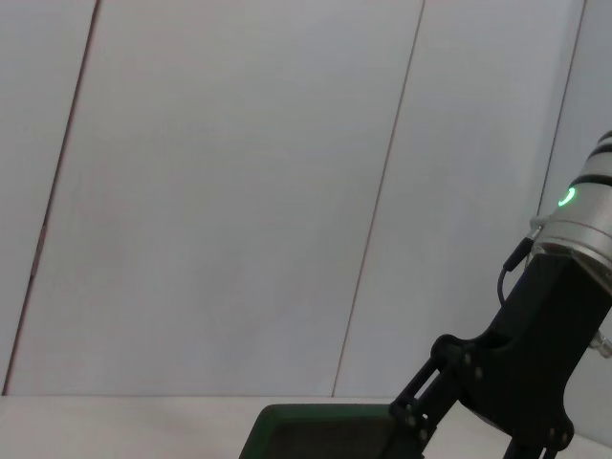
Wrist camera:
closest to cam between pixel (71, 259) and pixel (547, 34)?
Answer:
pixel (71, 259)
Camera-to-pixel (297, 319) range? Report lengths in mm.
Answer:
approx. 708 mm
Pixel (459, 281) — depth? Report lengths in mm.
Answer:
approx. 874 mm
